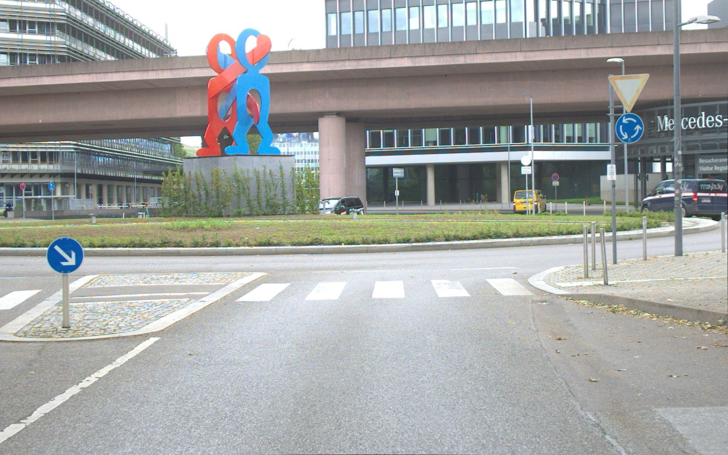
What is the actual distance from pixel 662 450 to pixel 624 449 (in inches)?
9.4

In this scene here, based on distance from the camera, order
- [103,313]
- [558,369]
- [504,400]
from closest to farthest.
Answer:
[504,400] → [558,369] → [103,313]

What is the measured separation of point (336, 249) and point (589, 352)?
21.1 m

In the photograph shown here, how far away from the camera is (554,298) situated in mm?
19252

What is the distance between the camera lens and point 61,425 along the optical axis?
8732 mm

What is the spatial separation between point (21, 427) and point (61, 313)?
8877 mm

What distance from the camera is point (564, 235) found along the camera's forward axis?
3869 centimetres

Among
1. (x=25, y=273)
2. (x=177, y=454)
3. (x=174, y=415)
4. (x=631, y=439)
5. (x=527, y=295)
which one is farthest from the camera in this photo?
(x=25, y=273)

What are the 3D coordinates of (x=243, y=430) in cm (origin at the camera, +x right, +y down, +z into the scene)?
(-78, 137, 862)

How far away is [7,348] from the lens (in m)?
13.6

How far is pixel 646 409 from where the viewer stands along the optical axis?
9.50m

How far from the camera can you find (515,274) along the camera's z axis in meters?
25.8

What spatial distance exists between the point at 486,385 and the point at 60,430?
3.67 m

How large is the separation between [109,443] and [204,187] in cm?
4349

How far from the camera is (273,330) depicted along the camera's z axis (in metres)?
14.9

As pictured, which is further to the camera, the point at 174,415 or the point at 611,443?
the point at 174,415

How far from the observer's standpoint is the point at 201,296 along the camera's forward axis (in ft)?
65.6

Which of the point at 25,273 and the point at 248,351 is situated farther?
the point at 25,273

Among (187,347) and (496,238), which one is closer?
(187,347)

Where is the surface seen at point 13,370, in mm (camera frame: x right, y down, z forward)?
(-3122, 1314, 11635)

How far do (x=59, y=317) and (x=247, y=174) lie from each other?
32635 mm

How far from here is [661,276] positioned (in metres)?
23.0

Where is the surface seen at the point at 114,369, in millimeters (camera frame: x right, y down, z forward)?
(-2203, 1299, 11582)
